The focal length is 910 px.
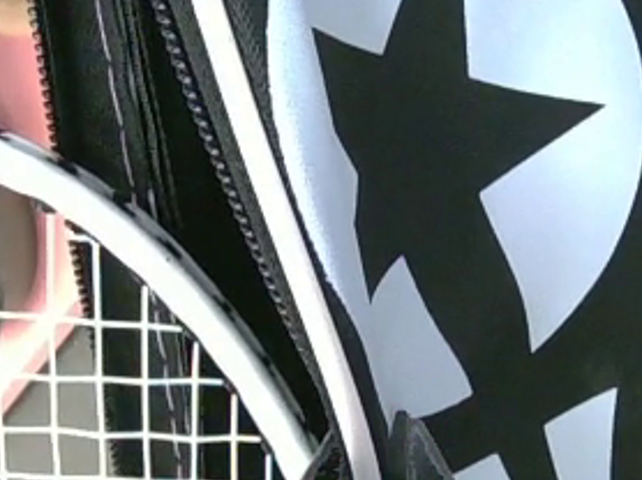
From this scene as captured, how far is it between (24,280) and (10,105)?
86 mm

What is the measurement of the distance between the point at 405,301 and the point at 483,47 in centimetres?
4.7

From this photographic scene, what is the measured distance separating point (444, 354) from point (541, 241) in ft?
0.101

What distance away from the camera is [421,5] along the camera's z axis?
0.153 metres

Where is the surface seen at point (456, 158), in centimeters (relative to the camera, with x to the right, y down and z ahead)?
(2.4, -1.4, 16.2)

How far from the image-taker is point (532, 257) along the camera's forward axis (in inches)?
6.80

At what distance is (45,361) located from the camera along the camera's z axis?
509mm

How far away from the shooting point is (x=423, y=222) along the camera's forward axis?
0.160 metres

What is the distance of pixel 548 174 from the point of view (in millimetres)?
172

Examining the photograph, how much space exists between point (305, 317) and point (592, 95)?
0.084 meters

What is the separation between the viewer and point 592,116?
0.572 ft

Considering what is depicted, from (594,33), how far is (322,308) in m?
0.086

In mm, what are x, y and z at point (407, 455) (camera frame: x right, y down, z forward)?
(12, 30, 121)

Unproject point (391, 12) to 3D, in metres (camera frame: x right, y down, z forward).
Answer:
(0.012, -0.037, 0.150)

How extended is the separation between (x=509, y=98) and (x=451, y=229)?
0.086 feet

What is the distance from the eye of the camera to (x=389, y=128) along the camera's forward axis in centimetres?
15.4

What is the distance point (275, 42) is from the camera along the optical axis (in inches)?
4.86

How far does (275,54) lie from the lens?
12.3 centimetres
